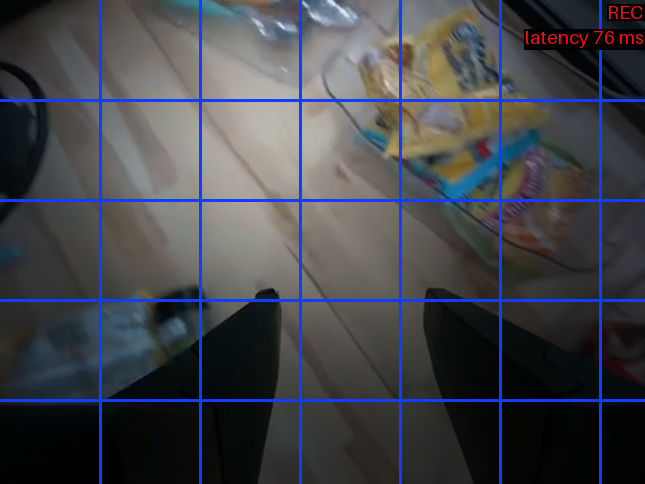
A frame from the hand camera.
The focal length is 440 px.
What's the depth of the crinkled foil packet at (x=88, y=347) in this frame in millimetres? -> around 336 millimeters
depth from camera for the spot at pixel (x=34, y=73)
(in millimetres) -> around 468 millimeters
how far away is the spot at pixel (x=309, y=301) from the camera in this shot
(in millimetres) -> around 390 millimeters
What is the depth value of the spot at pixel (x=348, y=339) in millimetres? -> around 379 millimeters
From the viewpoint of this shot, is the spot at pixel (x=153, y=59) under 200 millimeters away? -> no
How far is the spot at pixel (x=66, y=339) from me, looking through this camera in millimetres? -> around 337 millimeters
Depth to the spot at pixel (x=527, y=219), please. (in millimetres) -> around 363 millimeters
